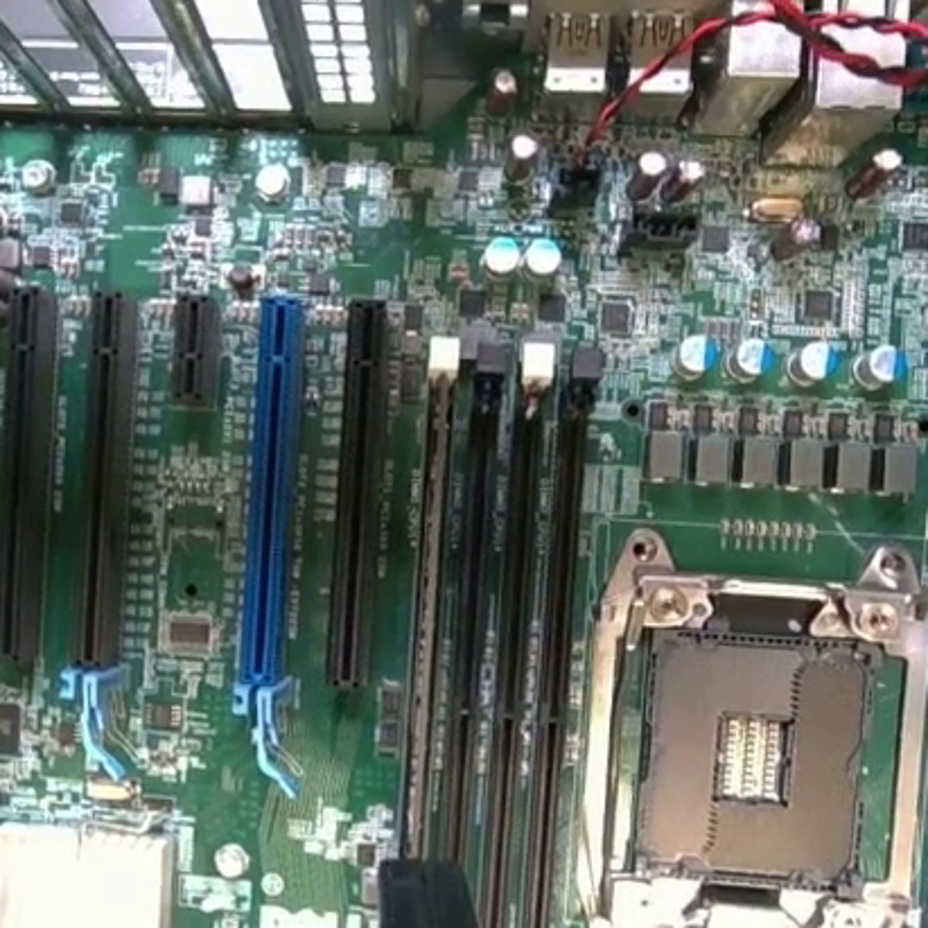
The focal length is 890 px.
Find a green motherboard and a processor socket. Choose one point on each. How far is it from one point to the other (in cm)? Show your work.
Green motherboard: at (195, 565), depth ≈ 21.9 cm
Processor socket: at (753, 757), depth ≈ 20.8 cm
Offset across the image ≈ 14.0 cm
Depth offset = 21.9 - 20.8 = 1.1 cm
Total distance = √(offset across the image² + depth offset²) = √(14.0² + 1.1²) = 14.0 cm
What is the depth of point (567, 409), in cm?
20.4
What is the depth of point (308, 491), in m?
0.216
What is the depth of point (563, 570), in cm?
20.8
